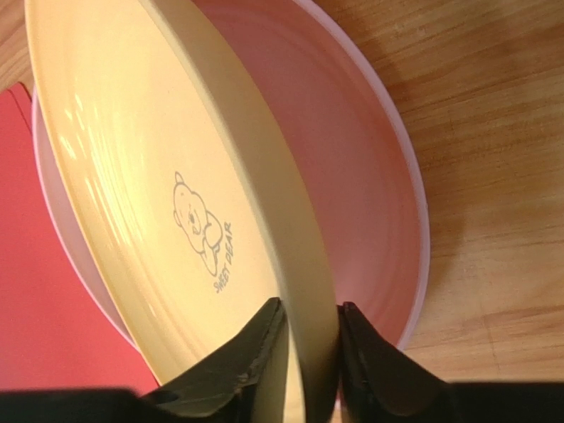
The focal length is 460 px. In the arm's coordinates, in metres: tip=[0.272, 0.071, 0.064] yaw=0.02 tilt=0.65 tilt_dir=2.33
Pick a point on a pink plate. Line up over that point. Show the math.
Pink plate: pixel (306, 62)
Going straight down, the gripper lands at: (348, 269)
Error right in the picture ~ -0.023 m
Error up in the picture ~ 0.072 m
Picture right, in the arm's axes = (cos(yaw), sin(yaw)) = (cos(0.02), sin(0.02)) = (1.000, 0.020)
Picture up, in the arm's axes = (-sin(yaw), cos(yaw)) = (-0.020, 1.000)
Move = error right * picture right + error up * picture up = -0.023 * (1.000, 0.020) + 0.072 * (-0.020, 1.000) = (-0.024, 0.072) m
Goal = tip + move = (0.272, 0.071) + (-0.024, 0.072) = (0.248, 0.143) m
Length of the move = sqrt((-0.024)**2 + 0.072**2) = 0.076 m
Lined up to begin with (within 0.02 m)? 0.076 >= 0.02, so no
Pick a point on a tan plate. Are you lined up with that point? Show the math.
Tan plate: pixel (189, 196)
Going straight down, the gripper lands at: (348, 269)
Error right in the picture ~ -0.059 m
Error up in the picture ~ 0.026 m
Picture right, in the arm's axes = (cos(yaw), sin(yaw)) = (cos(0.02), sin(0.02)) = (1.000, 0.020)
Picture up, in the arm's axes = (-sin(yaw), cos(yaw)) = (-0.020, 1.000)
Move = error right * picture right + error up * picture up = -0.059 * (1.000, 0.020) + 0.026 * (-0.020, 1.000) = (-0.060, 0.025) m
Goal = tip + move = (0.272, 0.071) + (-0.060, 0.025) = (0.212, 0.096) m
Length of the move = sqrt((-0.060)**2 + 0.025**2) = 0.065 m
Lined up (within 0.02 m)? 0.065 >= 0.02, so no
